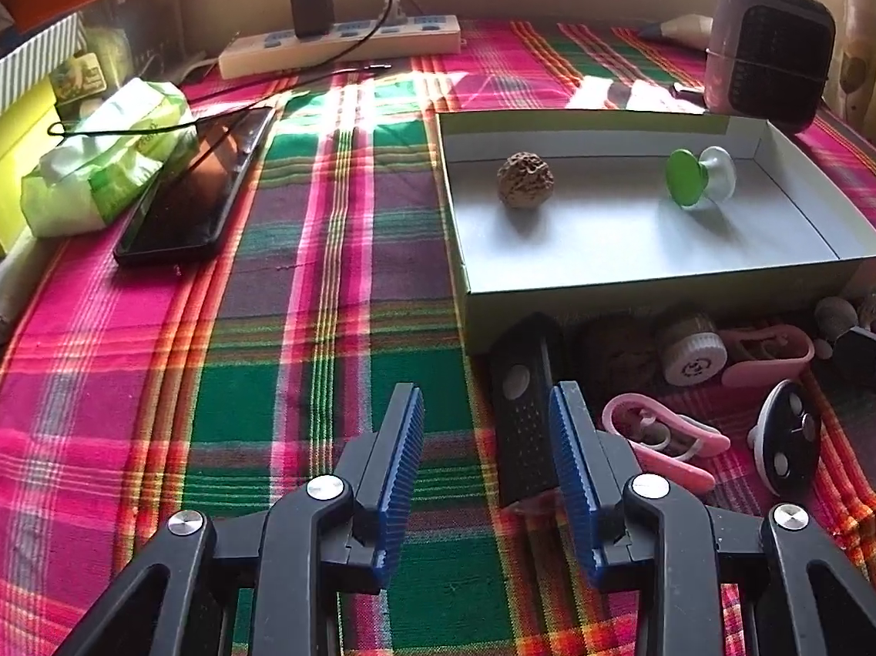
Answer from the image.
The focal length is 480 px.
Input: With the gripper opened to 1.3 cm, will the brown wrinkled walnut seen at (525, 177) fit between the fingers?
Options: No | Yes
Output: No
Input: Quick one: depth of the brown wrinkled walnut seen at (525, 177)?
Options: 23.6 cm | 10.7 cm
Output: 23.6 cm
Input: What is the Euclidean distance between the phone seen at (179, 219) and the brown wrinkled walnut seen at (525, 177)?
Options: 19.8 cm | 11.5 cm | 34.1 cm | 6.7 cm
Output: 19.8 cm
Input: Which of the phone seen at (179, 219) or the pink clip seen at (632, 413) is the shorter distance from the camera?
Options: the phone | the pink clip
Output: the pink clip
